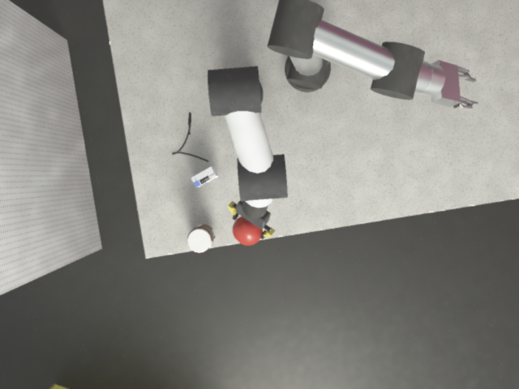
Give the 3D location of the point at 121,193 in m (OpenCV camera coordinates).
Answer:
(-0.572, -0.005, 3.122)

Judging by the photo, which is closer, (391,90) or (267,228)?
(391,90)

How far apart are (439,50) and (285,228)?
0.67 m

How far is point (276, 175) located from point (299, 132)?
564 mm

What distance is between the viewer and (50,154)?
2.59 m

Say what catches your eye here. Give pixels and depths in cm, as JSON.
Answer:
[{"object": "jar", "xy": [201, 238], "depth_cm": 202.7}]

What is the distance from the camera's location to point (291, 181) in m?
2.18

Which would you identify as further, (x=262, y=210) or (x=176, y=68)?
(x=176, y=68)

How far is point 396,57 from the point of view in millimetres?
1668

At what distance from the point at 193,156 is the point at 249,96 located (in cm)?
66.4

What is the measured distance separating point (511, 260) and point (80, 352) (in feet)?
5.99

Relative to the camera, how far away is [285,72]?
2.15m

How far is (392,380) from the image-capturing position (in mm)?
3136

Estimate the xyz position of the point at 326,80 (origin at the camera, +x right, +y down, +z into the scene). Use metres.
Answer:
(0.189, -0.322, 2.135)

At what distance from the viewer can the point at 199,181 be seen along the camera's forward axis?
2.08 meters

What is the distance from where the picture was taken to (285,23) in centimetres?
158.7

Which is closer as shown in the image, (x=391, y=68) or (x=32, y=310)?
(x=391, y=68)

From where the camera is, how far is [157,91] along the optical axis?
2171 millimetres
